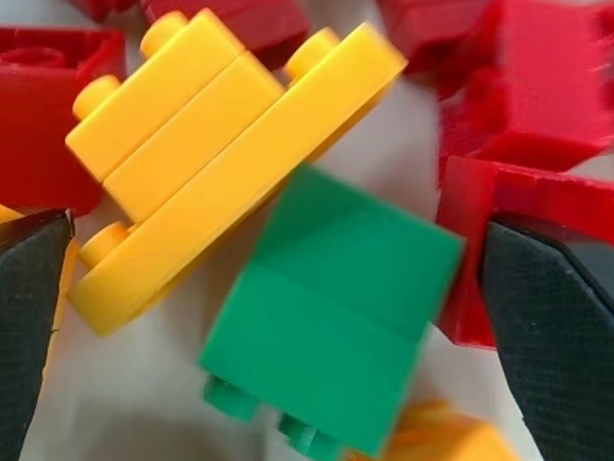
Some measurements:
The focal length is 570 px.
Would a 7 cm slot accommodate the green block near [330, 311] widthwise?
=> Yes
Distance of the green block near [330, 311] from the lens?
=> 9.3 cm
